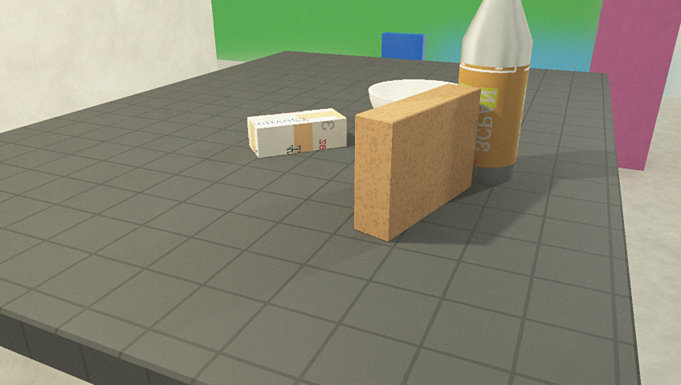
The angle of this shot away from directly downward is 66 deg.
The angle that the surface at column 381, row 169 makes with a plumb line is 0 deg.
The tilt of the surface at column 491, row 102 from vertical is 0 deg.
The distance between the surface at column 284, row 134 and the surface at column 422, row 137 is 18.4 centimeters.
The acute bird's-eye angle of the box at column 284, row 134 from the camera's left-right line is 22 deg.
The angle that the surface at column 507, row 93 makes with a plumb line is 0 deg.
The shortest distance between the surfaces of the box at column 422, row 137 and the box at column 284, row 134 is 11.6 centimeters.
